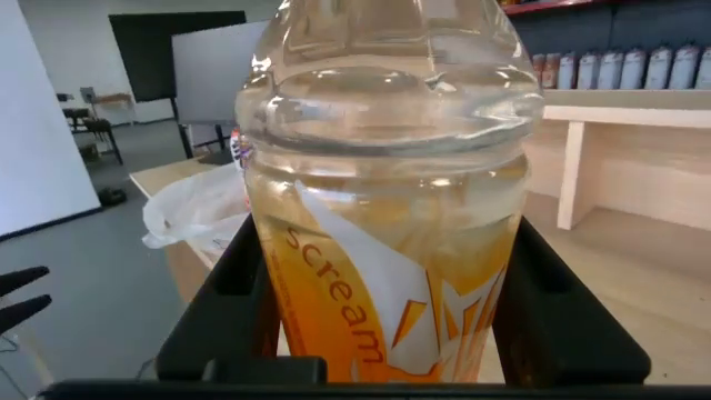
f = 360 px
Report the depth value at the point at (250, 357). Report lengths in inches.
It's roughly 2.7in from the lens.
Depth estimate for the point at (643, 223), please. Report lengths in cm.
About 54.0cm.
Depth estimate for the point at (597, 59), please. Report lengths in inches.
That's 73.4in.
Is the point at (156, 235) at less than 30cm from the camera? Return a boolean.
False
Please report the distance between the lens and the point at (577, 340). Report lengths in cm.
Somewhere near 7.0cm.
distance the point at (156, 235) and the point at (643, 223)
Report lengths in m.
roughly 0.762m
